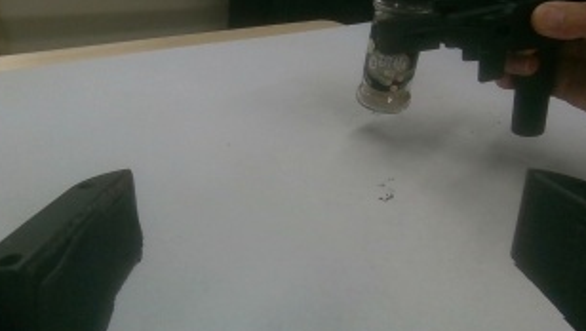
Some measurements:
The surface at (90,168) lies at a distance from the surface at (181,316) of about 126 millimetres.
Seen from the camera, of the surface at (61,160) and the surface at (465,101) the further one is the surface at (465,101).
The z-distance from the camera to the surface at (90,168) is 249 millimetres.
